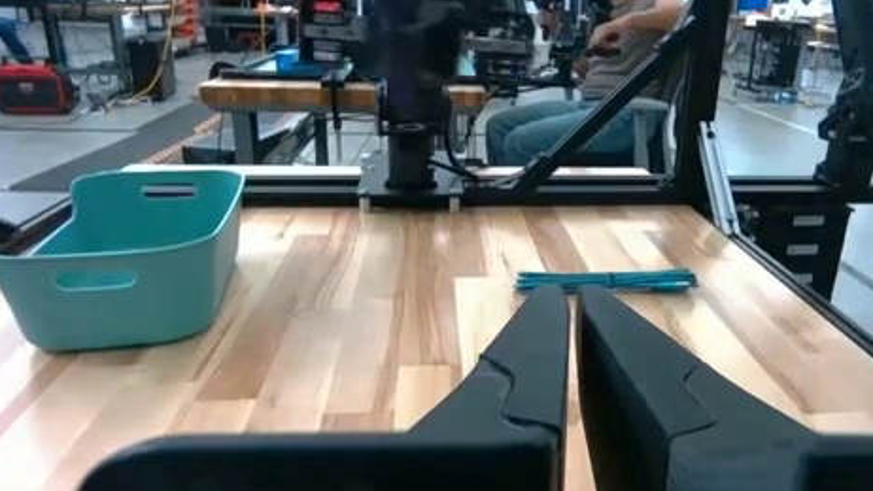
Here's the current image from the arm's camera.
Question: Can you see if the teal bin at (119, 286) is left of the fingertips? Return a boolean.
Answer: true

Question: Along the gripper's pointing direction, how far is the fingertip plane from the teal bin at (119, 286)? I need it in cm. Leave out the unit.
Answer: 27.0

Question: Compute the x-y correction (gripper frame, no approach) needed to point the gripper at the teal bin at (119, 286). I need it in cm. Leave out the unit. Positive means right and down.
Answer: [-28.8, 13.4]

